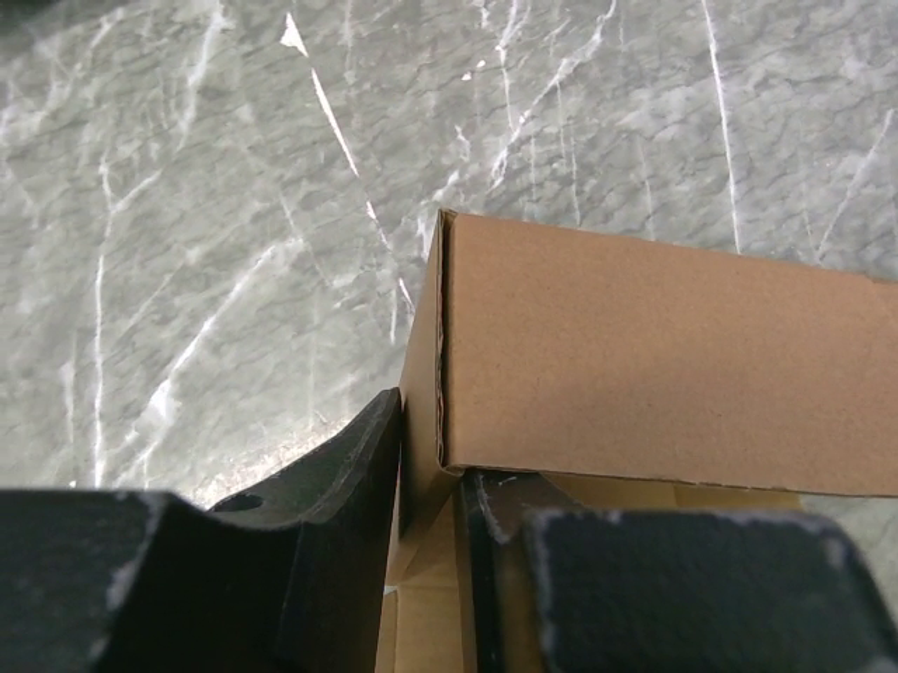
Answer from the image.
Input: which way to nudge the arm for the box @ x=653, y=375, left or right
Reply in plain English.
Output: Relative to my fingers, the box @ x=653, y=375 is on my right.
